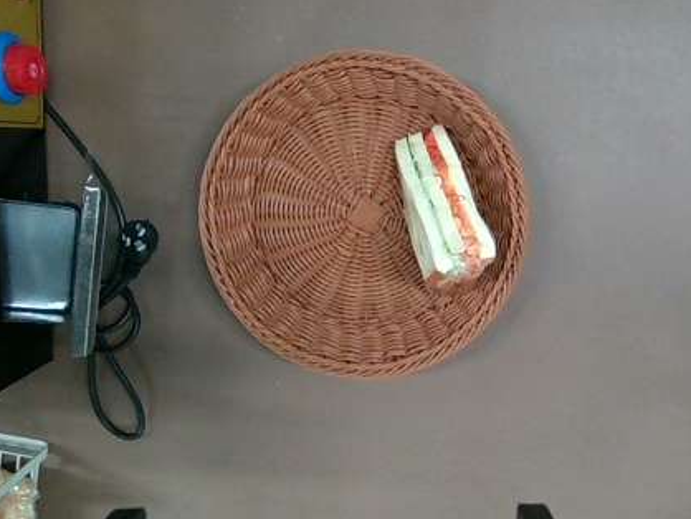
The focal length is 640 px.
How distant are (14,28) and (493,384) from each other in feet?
1.755

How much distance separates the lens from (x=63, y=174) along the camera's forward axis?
25.50 inches

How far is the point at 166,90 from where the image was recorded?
2.042 feet

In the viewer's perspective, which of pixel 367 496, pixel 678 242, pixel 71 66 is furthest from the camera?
pixel 367 496

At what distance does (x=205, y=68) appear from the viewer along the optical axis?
0.615 m

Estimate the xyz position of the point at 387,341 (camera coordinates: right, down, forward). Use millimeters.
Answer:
(41, 78, 607)

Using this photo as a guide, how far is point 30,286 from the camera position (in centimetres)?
60.1

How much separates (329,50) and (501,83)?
16.2cm

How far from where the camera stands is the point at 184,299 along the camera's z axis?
2.158 ft

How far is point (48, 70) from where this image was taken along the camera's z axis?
0.631 metres

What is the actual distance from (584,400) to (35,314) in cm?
52.6

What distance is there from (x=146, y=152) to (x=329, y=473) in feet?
1.214

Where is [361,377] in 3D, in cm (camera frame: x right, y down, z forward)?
(1.6, 10.9, 59.1)

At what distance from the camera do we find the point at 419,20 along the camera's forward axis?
584 mm

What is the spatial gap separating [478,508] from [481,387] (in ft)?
0.444

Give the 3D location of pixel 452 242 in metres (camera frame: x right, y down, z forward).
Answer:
(0.084, -0.014, 0.499)

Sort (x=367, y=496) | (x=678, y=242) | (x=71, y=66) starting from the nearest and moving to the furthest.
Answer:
(x=678, y=242), (x=71, y=66), (x=367, y=496)

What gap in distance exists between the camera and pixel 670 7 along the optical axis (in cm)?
55.4

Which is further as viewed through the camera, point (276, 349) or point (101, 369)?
point (101, 369)

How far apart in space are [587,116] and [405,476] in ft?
1.335

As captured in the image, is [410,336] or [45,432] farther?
[45,432]

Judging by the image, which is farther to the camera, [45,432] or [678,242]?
[45,432]

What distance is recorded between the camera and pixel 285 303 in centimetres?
62.2
